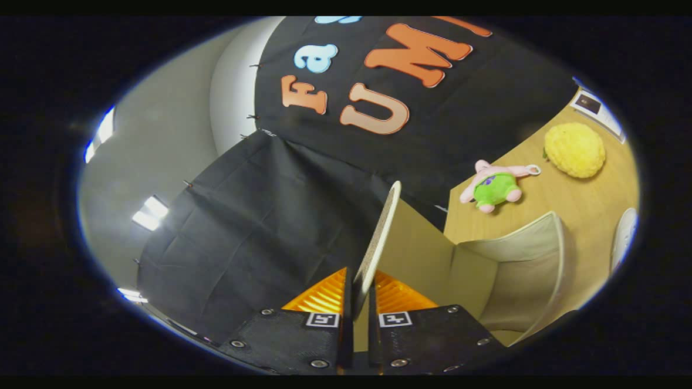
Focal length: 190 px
What depth would a depth sensor at the camera report for point (363, 233)? Reply in plain English.
The camera is 87.9 centimeters from point (363, 233).
Is point (370, 81) more remote from the camera than point (244, 151)?
no
distance from camera to point (272, 232)? Reply in plain English.
Point (272, 232) sits about 76.9 centimeters away.
